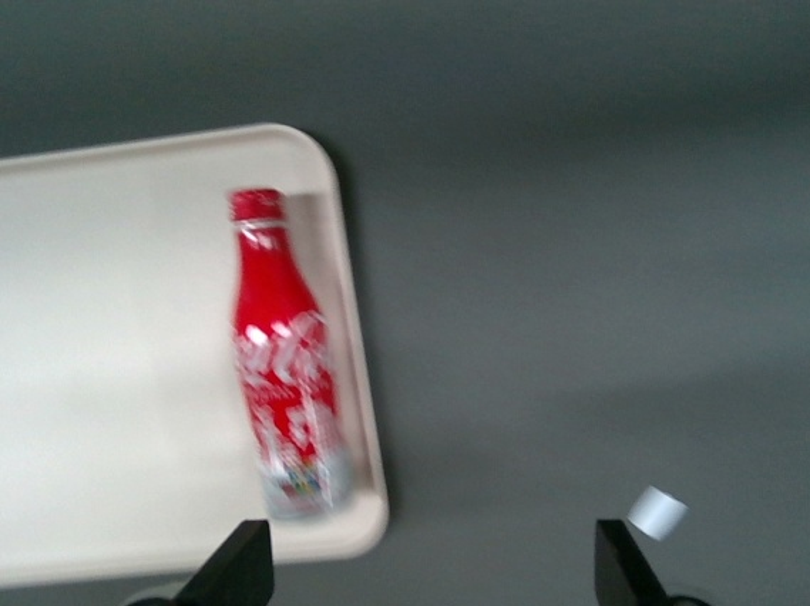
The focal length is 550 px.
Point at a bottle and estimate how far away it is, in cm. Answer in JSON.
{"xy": [279, 326], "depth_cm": 29.6}
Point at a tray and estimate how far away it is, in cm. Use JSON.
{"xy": [128, 470], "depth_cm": 35.7}
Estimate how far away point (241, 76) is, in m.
0.318
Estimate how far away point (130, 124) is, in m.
0.323
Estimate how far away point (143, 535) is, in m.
0.364
